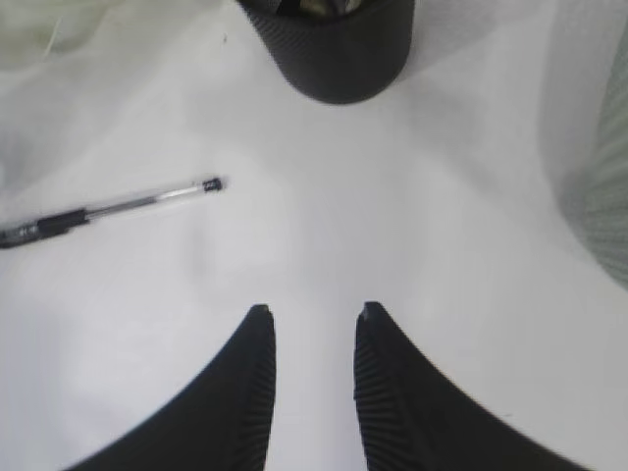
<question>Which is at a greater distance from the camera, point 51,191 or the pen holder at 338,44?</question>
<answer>Point 51,191.</answer>
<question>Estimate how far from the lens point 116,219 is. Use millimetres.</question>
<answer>Approximately 290 mm.</answer>
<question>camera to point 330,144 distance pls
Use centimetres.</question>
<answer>Approximately 27.2 cm.</answer>
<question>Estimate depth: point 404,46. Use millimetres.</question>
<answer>Approximately 243 mm.</answer>
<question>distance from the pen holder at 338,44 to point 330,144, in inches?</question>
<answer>Approximately 3.5 in.</answer>
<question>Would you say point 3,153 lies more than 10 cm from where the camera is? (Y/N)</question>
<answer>Y.</answer>
